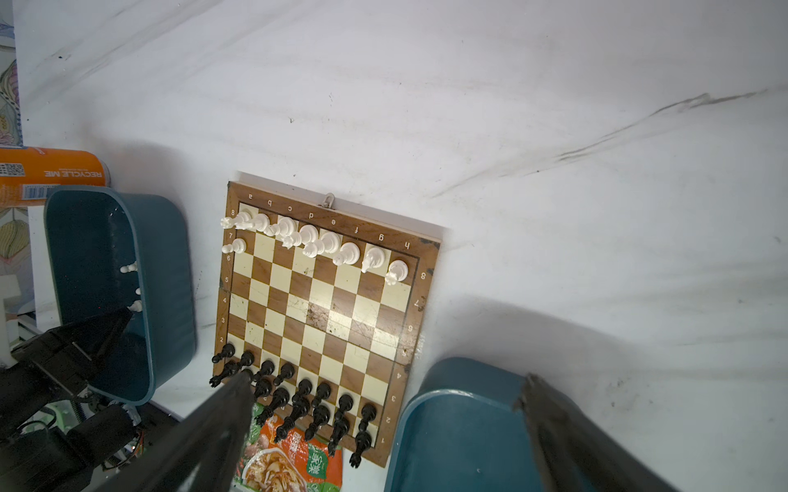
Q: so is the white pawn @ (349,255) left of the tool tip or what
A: Yes
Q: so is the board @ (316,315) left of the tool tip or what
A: Yes
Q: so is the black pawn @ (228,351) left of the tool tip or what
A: Yes
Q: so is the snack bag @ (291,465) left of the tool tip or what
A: Yes
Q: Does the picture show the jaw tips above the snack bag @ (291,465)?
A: Yes.
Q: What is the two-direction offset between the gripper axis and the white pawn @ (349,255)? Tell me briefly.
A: It's 1.2 in to the left and 1.7 in down.
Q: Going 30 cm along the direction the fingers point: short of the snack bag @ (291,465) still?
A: No
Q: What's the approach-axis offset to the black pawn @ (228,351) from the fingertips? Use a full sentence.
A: Projected onto the approach axis, the distance from the fingertips to the black pawn @ (228,351) comes to 6.9 in.
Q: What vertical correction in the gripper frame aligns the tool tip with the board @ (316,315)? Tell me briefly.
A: It's 4.6 in down.
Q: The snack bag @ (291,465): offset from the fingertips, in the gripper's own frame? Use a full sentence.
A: The gripper should go 4.5 in to the left, 12.2 in down and 4.9 in forward.
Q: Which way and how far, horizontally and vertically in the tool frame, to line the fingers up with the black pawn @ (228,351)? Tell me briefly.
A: Go 7.3 in to the left and 7.1 in down.
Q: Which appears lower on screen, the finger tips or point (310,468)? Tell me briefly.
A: Point (310,468) is lower in the shot.
